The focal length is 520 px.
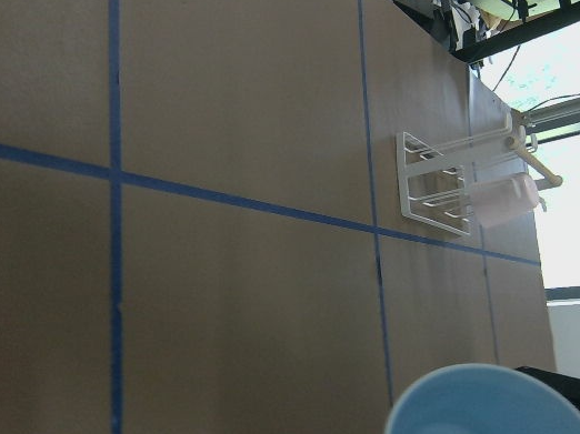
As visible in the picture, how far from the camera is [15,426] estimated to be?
32.7 centimetres

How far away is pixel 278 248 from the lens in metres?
0.552

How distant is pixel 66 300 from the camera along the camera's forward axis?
0.368 meters

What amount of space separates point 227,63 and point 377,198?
297 mm

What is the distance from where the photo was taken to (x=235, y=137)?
1.740ft

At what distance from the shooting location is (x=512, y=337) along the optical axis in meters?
1.055

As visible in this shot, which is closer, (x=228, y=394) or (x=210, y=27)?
(x=228, y=394)

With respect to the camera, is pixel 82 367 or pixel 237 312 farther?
pixel 237 312

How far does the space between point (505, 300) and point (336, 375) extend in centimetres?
61.1

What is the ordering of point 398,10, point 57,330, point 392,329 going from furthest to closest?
1. point 398,10
2. point 392,329
3. point 57,330

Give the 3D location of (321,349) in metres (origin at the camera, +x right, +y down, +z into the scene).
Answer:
(0.036, 0.149, 0.578)

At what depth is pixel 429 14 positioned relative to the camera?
1.096 m

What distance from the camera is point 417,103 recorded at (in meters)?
0.885

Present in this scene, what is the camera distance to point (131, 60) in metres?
0.448

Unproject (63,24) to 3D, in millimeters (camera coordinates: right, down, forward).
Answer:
(-174, -148, 406)

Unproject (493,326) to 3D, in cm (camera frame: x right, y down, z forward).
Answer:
(39.5, 21.3, 99.0)

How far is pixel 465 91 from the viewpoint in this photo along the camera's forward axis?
1.082 m

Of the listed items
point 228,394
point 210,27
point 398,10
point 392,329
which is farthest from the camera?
point 398,10

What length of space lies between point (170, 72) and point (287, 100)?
6.57 inches

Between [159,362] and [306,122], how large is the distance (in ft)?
1.111

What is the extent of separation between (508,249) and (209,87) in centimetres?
85.6

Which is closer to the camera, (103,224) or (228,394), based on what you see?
(103,224)

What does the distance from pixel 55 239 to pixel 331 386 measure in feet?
1.140
